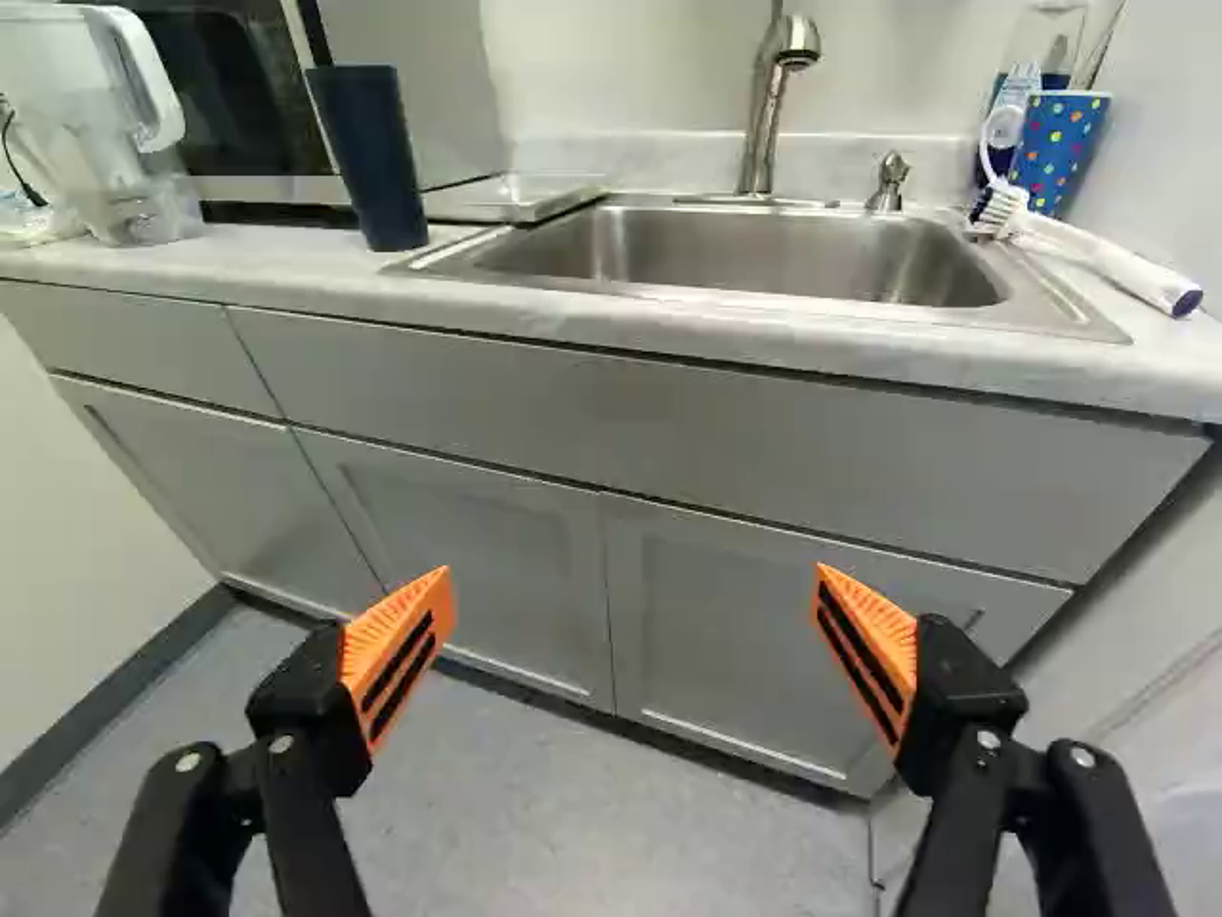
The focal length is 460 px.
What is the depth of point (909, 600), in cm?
46.1
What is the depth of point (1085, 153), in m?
0.532
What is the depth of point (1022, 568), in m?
0.398
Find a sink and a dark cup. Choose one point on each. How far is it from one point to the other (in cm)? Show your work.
Sink: at (1041, 306), depth ≈ 34.6 cm
Dark cup: at (369, 163), depth ≈ 47.5 cm
Difference in the image plane ≈ 62.7 cm
Depth difference = 47.5 - 34.6 = 12.9 cm
Distance = sqrt(difference in the image plane^2 + depth difference^2) = sqrt(62.7^2 + 12.9^2) = 64.0 cm
